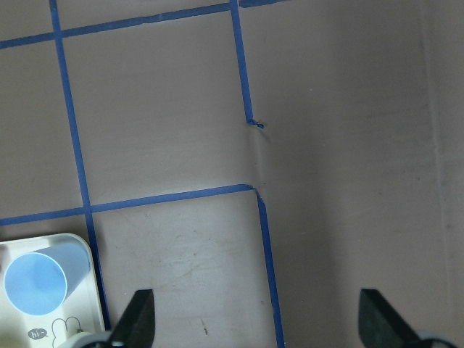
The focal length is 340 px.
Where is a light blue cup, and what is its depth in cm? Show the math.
Pixel: (40, 278)
Opposite edges: (39, 249), (56, 308)
Size in pixels = √((56 - 39)² + (308 - 249)²) = 61 px
Real size ≈ 7.7 cm
Distance = focal length · real size / size in pixels = 340 · 7.7 / 61 = 42.9 cm
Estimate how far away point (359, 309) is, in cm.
14.7
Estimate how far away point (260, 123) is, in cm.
45.1
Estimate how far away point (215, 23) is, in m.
0.443
